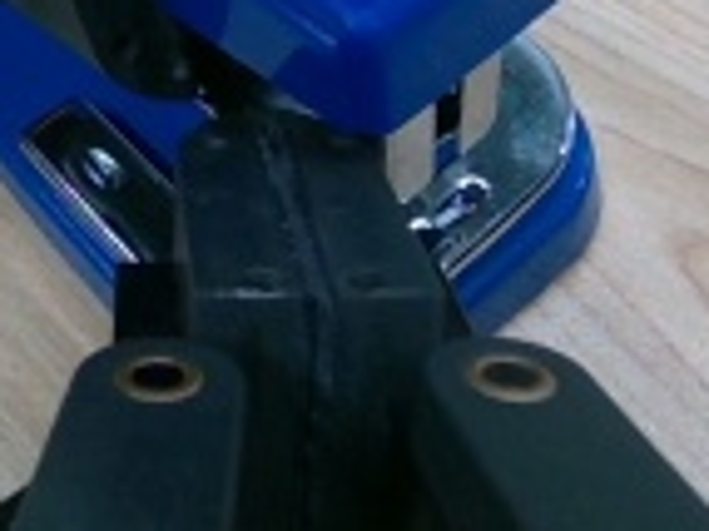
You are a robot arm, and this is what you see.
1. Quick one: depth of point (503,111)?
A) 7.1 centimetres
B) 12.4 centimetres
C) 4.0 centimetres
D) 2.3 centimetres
B) 12.4 centimetres
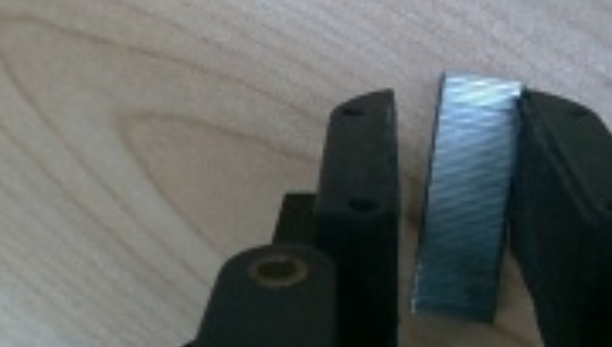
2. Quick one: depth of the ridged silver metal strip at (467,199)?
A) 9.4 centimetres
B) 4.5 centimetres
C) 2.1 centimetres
A) 9.4 centimetres
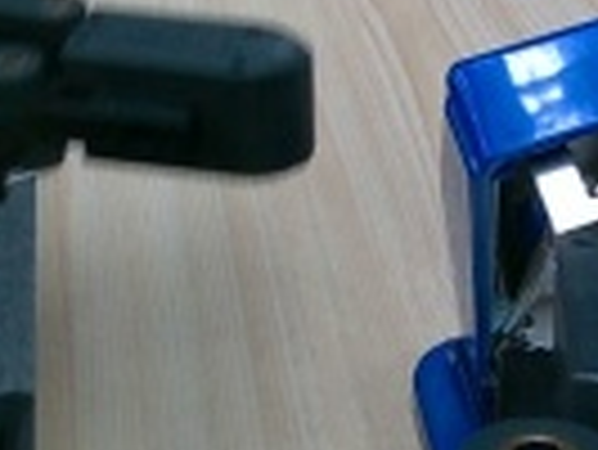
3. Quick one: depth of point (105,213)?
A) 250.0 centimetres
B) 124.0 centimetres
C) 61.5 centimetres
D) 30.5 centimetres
D) 30.5 centimetres
